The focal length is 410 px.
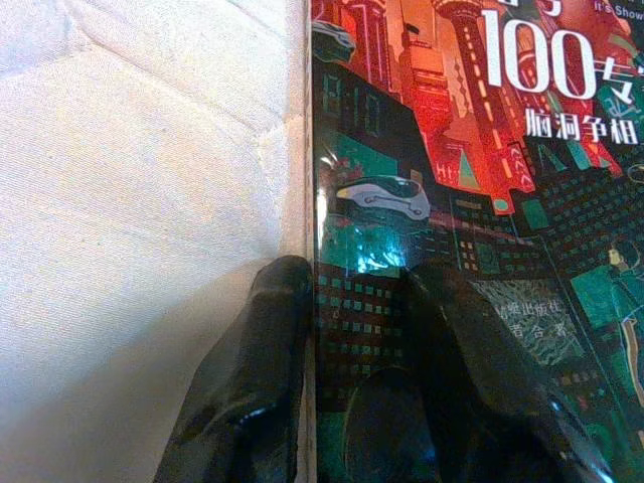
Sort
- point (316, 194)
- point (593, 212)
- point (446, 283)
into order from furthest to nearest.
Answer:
point (593, 212)
point (316, 194)
point (446, 283)

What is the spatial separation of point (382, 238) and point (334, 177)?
21 mm

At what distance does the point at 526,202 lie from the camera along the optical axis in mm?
124

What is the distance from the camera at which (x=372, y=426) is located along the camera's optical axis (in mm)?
89

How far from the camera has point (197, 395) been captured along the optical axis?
2.43 inches

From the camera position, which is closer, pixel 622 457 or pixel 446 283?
pixel 446 283

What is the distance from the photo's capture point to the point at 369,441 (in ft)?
0.290

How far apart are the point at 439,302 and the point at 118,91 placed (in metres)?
0.093

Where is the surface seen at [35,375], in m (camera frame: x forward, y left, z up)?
(0.079, 0.056, -0.026)

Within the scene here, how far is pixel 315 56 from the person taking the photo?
11.7cm

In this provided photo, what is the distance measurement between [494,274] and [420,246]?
0.024 meters

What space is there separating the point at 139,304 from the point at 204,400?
0.040 meters

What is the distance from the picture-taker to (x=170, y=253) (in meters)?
0.097

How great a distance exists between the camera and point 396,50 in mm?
125

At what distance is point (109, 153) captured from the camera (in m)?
0.097

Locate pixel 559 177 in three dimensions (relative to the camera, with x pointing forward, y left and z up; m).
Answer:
(0.130, -0.075, 0.021)

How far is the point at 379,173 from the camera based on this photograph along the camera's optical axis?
112 millimetres

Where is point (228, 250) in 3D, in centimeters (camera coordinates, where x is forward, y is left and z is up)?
(10.3, 2.4, -0.2)

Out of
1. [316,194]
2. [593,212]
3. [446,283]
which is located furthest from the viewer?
[593,212]

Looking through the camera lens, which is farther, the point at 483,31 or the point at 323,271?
the point at 483,31

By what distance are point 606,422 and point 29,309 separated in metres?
0.141

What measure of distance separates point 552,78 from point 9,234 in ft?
0.546

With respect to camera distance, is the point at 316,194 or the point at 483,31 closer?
the point at 316,194
